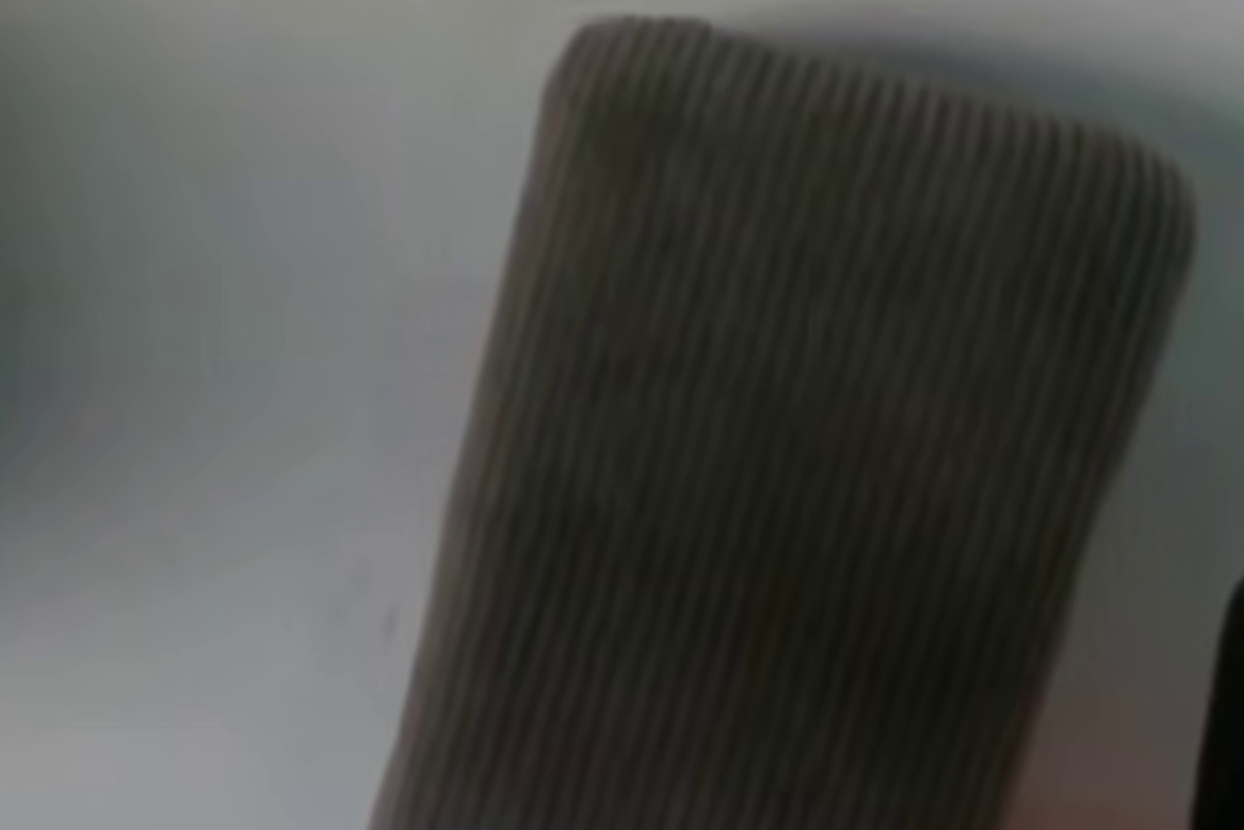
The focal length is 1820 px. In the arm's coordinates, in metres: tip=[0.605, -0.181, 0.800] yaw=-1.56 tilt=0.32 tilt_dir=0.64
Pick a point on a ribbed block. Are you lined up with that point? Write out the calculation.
Ribbed block: at (822, 438)
Spot straight below the gripper: (572, 349)
Error right in the picture ≈ 0.024 m
Error up in the picture ≈ 0.002 m
Picture right, in the arm's axes = (cos(yaw), sin(yaw)) = (cos(-1.56), sin(-1.56)) = (0.011, -1.000)
Picture up, in the arm's axes = (-sin(yaw), cos(yaw)) = (1.000, 0.011)
Move = error right × picture right + error up × picture up = 0.024 × (0.011, -1.000) + 0.002 × (1.000, 0.011) = (0.002, -0.024) m
Goal = tip + move = (0.605, -0.181) + (0.002, -0.024) = (0.607, -0.205) m
Length of the move = √(0.002² + (-0.024)²) = 0.024 m
Lined up (within 0.02 m)? 0.024 ≥ 0.02, so no
